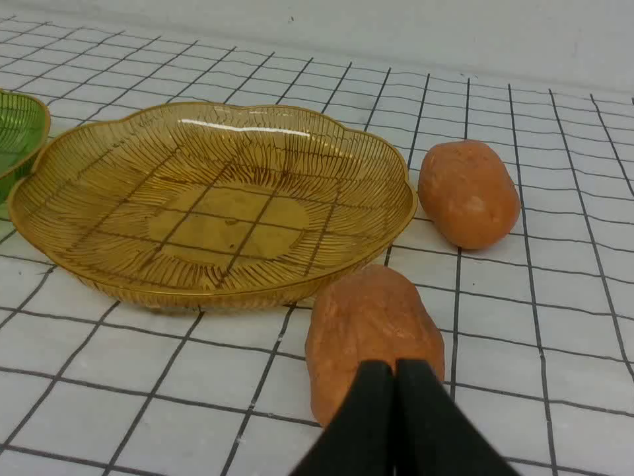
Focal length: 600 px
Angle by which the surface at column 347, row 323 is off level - 40°
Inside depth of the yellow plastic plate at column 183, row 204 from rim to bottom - 3.5cm
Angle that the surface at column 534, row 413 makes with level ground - 0°
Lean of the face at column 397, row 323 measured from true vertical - 75°
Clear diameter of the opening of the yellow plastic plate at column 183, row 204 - 23.5cm
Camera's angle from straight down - 56°
